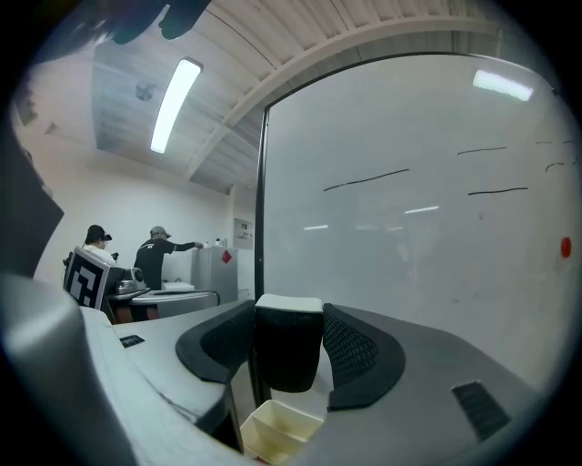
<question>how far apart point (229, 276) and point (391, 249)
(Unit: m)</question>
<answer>approximately 2.45 meters</answer>
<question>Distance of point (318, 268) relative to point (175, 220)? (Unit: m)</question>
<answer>approximately 2.91 meters</answer>
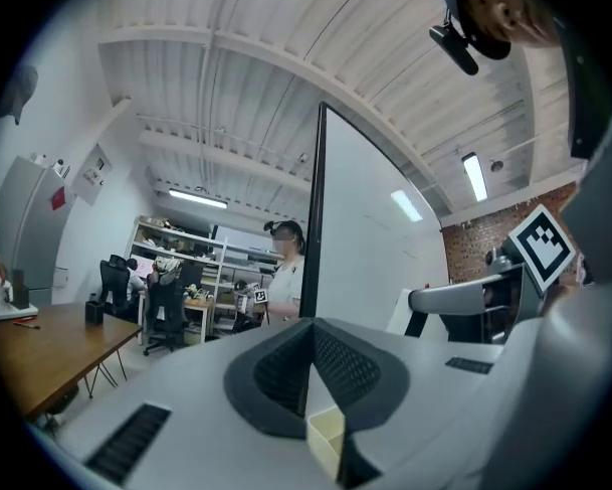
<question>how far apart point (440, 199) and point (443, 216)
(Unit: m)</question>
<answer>approximately 0.59 meters</answer>
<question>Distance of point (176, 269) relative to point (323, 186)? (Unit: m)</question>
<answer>approximately 2.23 meters</answer>
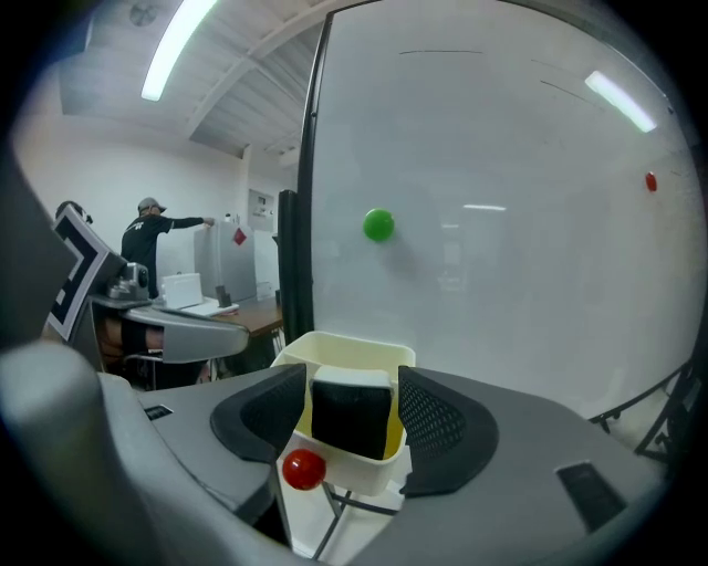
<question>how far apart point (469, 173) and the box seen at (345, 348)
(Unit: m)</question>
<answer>approximately 0.23 meters</answer>
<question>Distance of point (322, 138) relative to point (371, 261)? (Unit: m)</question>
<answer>approximately 0.17 meters</answer>
